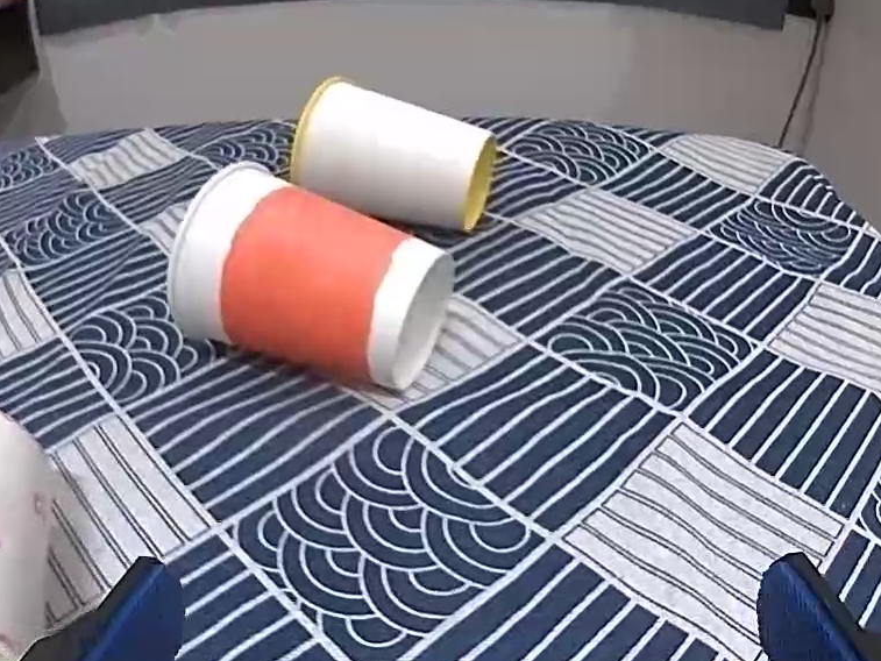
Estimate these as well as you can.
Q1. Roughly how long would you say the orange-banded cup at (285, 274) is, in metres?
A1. 0.104 m.

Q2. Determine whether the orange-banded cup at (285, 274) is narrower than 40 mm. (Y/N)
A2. N.

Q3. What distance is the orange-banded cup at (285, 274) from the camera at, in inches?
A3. 9.5 in.

